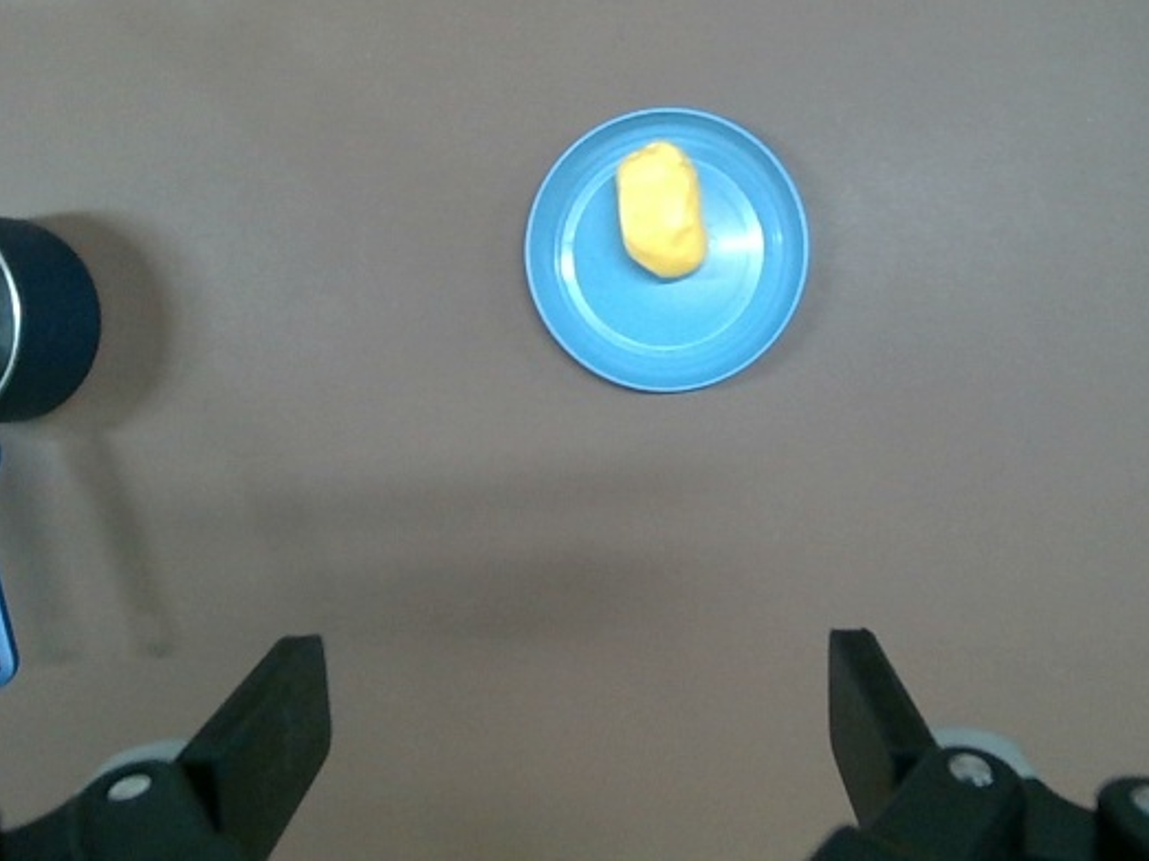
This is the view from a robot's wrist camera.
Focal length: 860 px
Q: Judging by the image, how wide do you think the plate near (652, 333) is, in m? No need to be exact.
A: 0.20 m wide.
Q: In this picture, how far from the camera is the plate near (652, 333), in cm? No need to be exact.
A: Depth: 61 cm.
